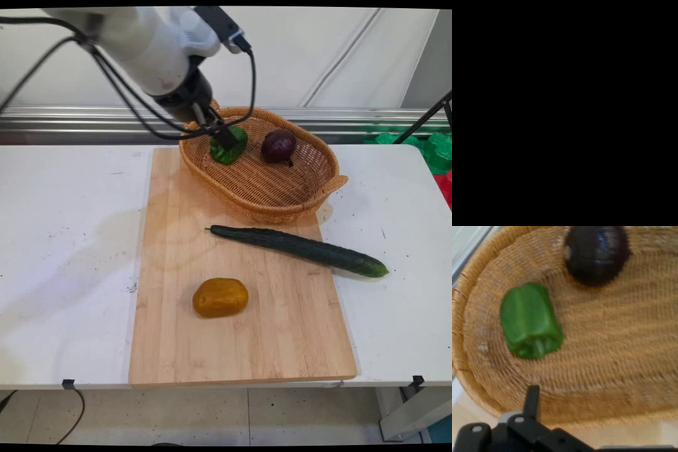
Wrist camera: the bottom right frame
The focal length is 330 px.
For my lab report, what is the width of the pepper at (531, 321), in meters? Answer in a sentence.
In reality, the pepper at (531, 321) is 0.060 m wide.

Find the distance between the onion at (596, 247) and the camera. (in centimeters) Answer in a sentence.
The z-distance from the camera to the onion at (596, 247) is 35.0 cm.

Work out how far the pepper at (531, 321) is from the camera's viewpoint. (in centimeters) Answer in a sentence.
The distance from the camera to the pepper at (531, 321) is 35.4 cm.

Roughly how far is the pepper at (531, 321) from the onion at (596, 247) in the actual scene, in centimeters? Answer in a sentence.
The real-world distance between the pepper at (531, 321) and the onion at (596, 247) is approximately 10.5 cm.

